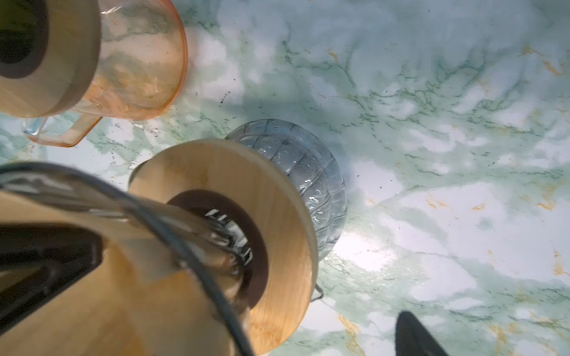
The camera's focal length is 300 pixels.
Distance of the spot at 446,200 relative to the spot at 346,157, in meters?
0.07 m
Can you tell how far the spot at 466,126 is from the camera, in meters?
0.19 m
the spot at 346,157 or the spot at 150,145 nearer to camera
the spot at 346,157
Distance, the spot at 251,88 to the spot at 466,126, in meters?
0.15 m
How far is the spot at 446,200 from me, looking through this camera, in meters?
0.20 m
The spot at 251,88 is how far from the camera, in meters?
0.23 m
